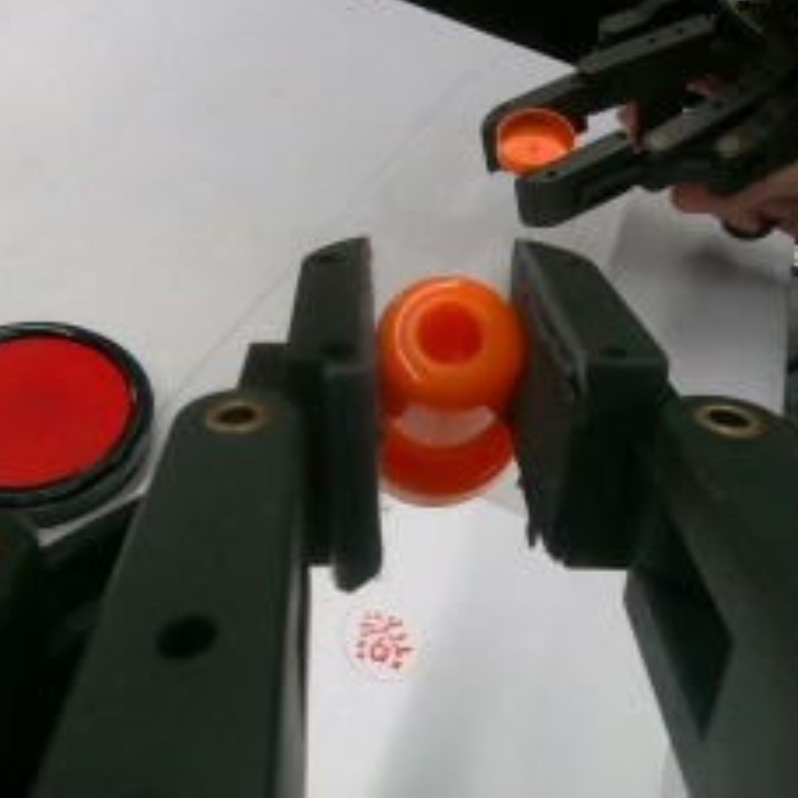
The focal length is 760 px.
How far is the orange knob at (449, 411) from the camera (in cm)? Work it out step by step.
True span ≈ 3.0 cm
Opposite edges: (449, 278), (449, 502)
Span in the image = 502 - 278 = 224 px
Distance = focal length · true span / span in the image = 760 · 3.0 / 224 = 10.2 cm
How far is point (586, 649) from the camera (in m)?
0.220
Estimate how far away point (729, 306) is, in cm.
34.5
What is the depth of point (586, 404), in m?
0.078
